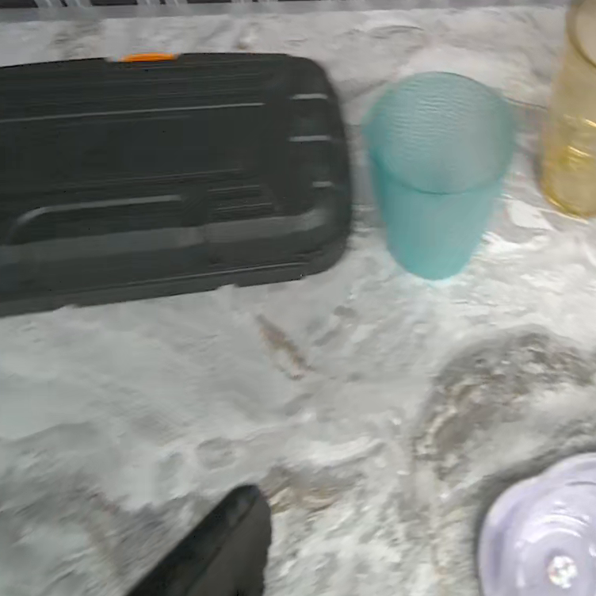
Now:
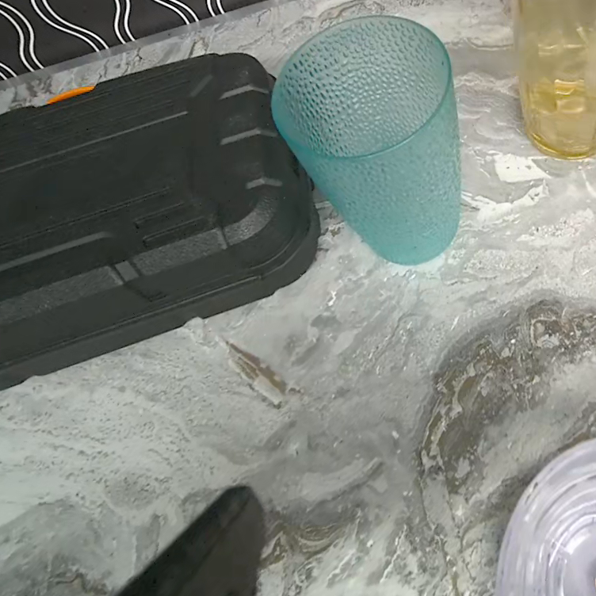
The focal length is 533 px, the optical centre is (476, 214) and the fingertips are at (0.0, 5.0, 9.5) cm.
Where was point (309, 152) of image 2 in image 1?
[390, 178]
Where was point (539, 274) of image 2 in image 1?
[534, 310]
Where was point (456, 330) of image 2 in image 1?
[459, 343]
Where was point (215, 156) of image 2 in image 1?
[285, 151]
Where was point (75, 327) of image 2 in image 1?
[131, 273]
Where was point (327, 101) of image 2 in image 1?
[413, 141]
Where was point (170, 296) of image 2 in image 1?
[224, 264]
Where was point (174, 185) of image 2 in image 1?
[245, 168]
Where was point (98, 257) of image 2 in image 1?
[171, 217]
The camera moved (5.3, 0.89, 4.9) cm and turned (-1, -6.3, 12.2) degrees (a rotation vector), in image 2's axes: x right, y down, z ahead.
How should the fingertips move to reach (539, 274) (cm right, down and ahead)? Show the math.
Same point in image 1: (534, 310)
Lens distortion: small
Corrected for the turn = (534, 310) rotated by (1, 6.3, -12.2) degrees = (612, 281)
Parallax in x = 612 - 539 = 73 px
Pixels from centre = 612 - 476 = 136 px
Depth = (focal length * move right - pixels from centre * move ahead) / parallax = (533 * 5.3 - 136 * 4.9) / 73 = (2824.9 - 666.4) / 73 = 2158.5 / 73 = 29.6 cm
Right of the camera ~ 3.5 cm
Down from the camera ~ 3.1 cm
Offset = (right, down, depth) - fingertips = (3.5, 3.1, 29.6) - (0.0, 5.0, 9.5) = (3.5, -1.9, 20.1) cm
Between the fingers? no
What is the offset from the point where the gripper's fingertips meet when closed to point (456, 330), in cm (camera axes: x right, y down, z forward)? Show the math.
Same point in image 1: (459, 343)
Lens distortion: small
Corrected for the turn = (459, 343) rotated by (1, 6.3, -12.2) degrees = (544, 328)
Parallax in x = 544 - 456 = 88 px
Pixels from centre = 544 - 476 = 68 px
Depth = (focal length * move right - pixels from centre * move ahead) / parallax = (533 * 5.3 - 68 * 4.9) / 88 = (2824.9 - 333.2) / 88 = 2491.7 / 88 = 28.3 cm
Right of the camera ~ -1.0 cm
Down from the camera ~ 5.8 cm
Offset = (right, down, depth) - fingertips = (-1.0, 5.8, 28.3) - (0.0, 5.0, 9.5) = (-1.0, 0.8, 18.8) cm
Between the fingers? no
